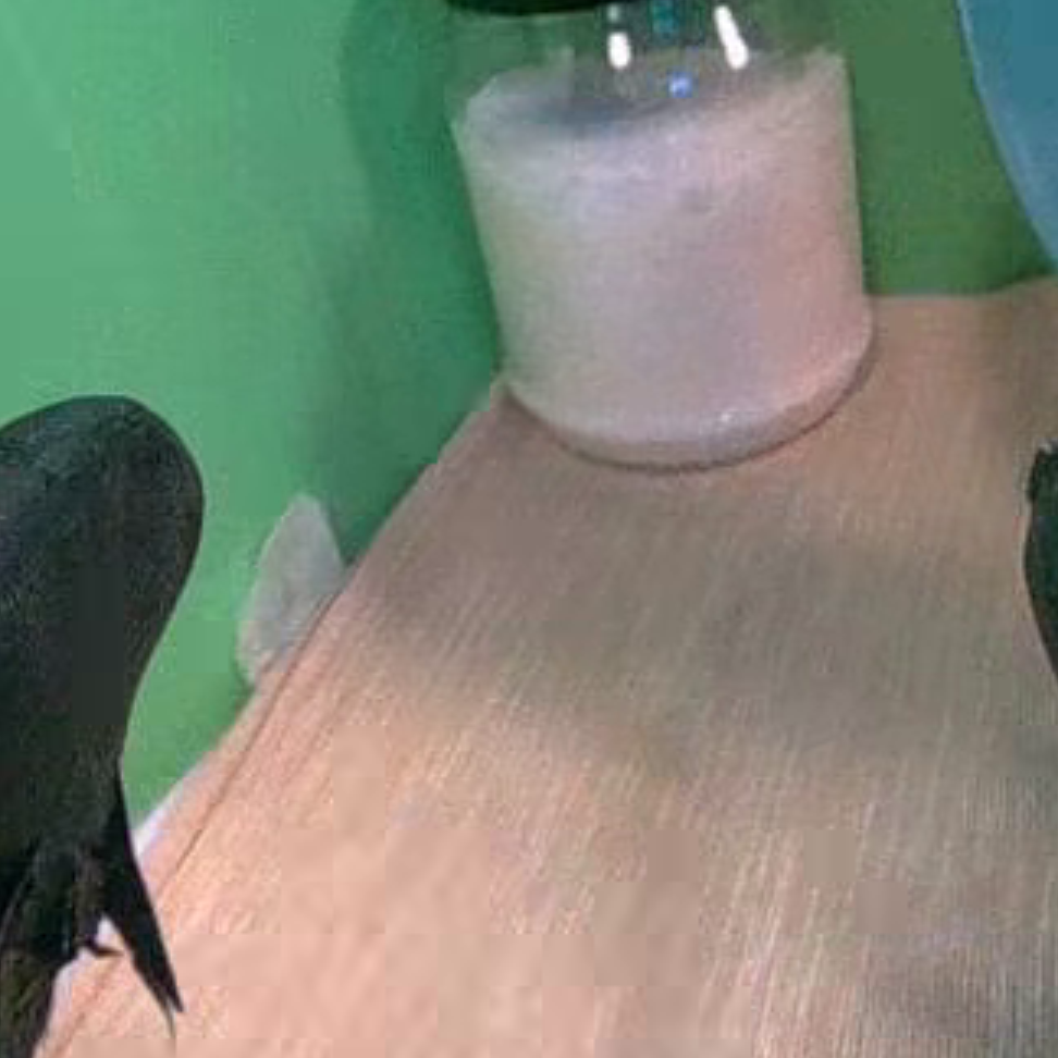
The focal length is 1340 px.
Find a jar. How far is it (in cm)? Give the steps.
Location: (654, 128)
Opposite edges: (469, 183), (847, 110)
Apparent size = √((847 − 469)² + (183 − 110)²) = 385 px
True size ≈ 10.4 cm
Depth = focal length × true size ÷ apparent size = 1340 × 10.4 ÷ 385 = 36.2 cm
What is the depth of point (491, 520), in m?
0.371
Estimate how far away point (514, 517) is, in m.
0.370
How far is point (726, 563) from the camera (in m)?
0.334
